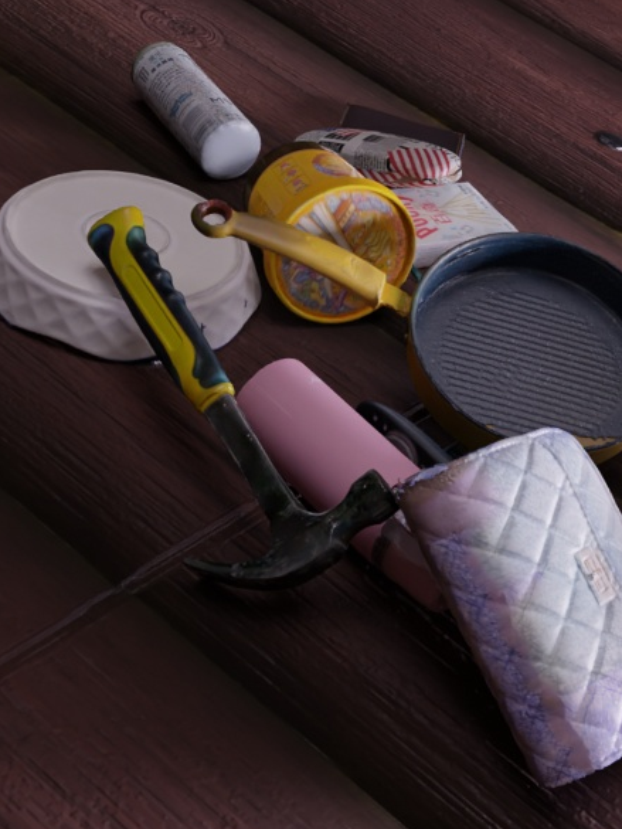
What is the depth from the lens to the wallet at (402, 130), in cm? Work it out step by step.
Opposite edges: (343, 114), (464, 145)
Real size across the line of sight ~ 12.1 cm
Size in the image = sqrt((464 - 343)**2 + (145 - 114)**2) = 125 px
Focal length ~ 1300 px
Depth = focal length * real size / size in the image = 1300 * 12.1 / 125 = 125.8 cm
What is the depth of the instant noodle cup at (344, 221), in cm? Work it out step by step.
Opposite edges: (324, 148), (324, 323)
Real size across the line of sight ~ 13.9 cm
Size in the image = 323 - 148 = 175 px
Depth = focal length * real size / size in the image = 1300 * 13.9 / 175 = 103.3 cm
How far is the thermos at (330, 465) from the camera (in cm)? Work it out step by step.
Opposite edges: (238, 396), (447, 605)
Real size across the line of sight ~ 18.9 cm
Size in the image = sqrt((447 - 238)**2 + (605 - 396)**2) = 296 px
Depth = focal length * real size / size in the image = 1300 * 18.9 / 296 = 83.0 cm
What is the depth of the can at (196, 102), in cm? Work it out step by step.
Opposite edges: (143, 48), (247, 170)
Real size across the line of sight ~ 14.2 cm
Size in the image = sqrt((247 - 143)**2 + (170 - 48)**2) = 160 px
Depth = focal length * real size / size in the image = 1300 * 14.2 / 160 = 115.4 cm
